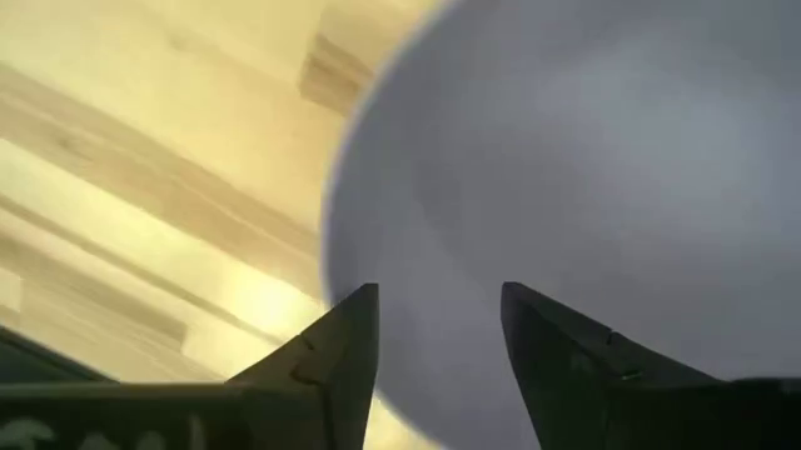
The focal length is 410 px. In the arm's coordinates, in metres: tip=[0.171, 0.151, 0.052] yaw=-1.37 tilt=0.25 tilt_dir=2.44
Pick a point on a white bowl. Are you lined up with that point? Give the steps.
White bowl: at (571, 161)
Spot straight below the gripper: (458, 205)
Gap right in the picture: about 0.040 m
Gap up in the picture: about 0.017 m
Picture right, in the arm's axes = (cos(yaw), sin(yaw)) = (cos(-1.37), sin(-1.37)) = (0.199, -0.980)
Picture up, in the arm's axes = (-sin(yaw), cos(yaw)) = (0.980, 0.199)
Move = gap right * picture right + gap up * picture up = 0.040 * (0.199, -0.980) + 0.017 * (0.980, 0.199) = (0.025, -0.036) m
Goal = tip + move = (0.171, 0.151) + (0.025, -0.036) = (0.196, 0.115) m
Length of the move = sqrt(0.025^2 + (-0.036)^2) = 0.044 m
Lined up (within 0.02 m)? 0.044 >= 0.02, so no
